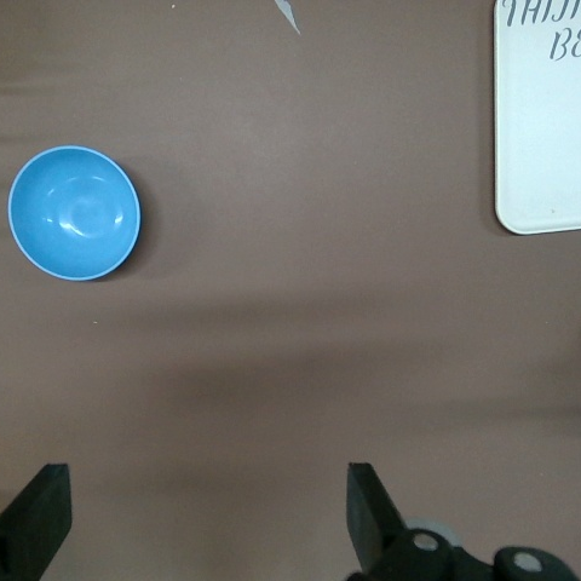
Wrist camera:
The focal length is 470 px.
Q1. How far away from the fingertips is the blue bowl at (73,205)?
A1. Approximately 41.9 cm.

